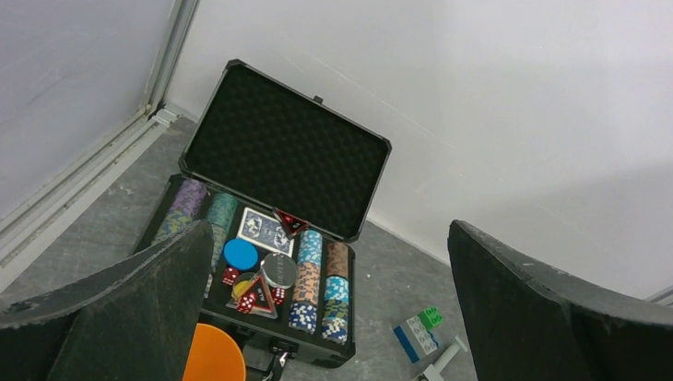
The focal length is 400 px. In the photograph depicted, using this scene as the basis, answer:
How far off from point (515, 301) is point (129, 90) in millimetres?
755

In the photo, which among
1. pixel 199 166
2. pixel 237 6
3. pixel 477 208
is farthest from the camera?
pixel 477 208

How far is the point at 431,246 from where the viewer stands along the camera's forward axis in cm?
92.9

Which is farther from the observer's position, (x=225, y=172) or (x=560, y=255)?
(x=560, y=255)

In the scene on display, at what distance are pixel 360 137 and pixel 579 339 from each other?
69.0 cm

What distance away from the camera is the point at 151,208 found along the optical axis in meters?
0.611

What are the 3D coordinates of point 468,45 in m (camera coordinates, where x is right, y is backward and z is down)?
(0.227, -0.676, -0.249)

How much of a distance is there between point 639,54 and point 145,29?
2.643 feet

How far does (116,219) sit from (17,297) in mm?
153

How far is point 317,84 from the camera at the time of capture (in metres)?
0.751

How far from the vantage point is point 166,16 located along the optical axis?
66.2 centimetres

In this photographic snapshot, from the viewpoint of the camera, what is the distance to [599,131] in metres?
0.732

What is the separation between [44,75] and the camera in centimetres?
44.5

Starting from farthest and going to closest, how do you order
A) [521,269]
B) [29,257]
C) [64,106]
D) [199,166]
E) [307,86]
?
[307,86]
[199,166]
[64,106]
[29,257]
[521,269]

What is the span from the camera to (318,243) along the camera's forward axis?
0.654 meters

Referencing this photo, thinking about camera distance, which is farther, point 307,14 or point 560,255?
point 560,255

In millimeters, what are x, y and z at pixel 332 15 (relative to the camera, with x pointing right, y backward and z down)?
(-8, -675, -300)

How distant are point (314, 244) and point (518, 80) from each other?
458 mm

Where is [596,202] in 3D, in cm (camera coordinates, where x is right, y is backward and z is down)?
(53.7, -81.7, 2.5)

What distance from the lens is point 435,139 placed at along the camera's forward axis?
785 mm

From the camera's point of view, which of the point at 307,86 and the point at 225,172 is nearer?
the point at 225,172

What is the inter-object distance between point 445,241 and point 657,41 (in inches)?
21.12

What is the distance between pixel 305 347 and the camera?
0.539m
